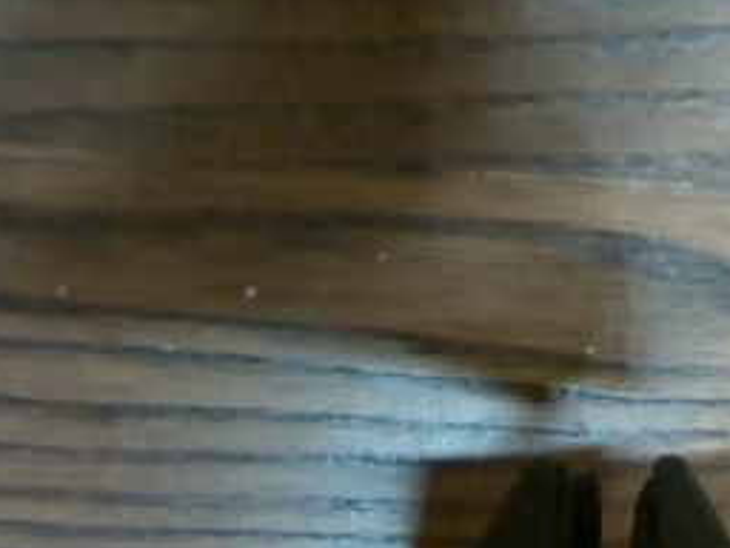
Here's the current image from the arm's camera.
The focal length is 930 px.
Say how far the surface at 651,486 is from the surface at 580,141. In centimetres, please. No need to be exact.
Answer:
roughly 4 cm
I want to know how far the surface at 115,89 is from the camera. In centimetres, please. No need to be exact.
Answer:
Roughly 10 cm from the viewpoint.
If I'm looking through this camera, how far away is the surface at 651,486 (centimetres)? No need to be exact.
Answer:
It's 8 cm away.
I'd like the distance from the camera to the surface at 608,346. In centimetres, please. No need to be exact.
Answer:
It's about 10 cm away.
What's the range from the camera to the surface at 124,252 (centimetres)? No need to be exact.
Answer:
About 10 cm.
What is the distance between the camera and the surface at 662,352 (centimetres)? No need to be exact.
Answer:
Estimated at 10 cm.
In this photo, does the surface at 406,338 lie less than 8 cm from the point the shot was taken from? (Y/N)
Answer:
N
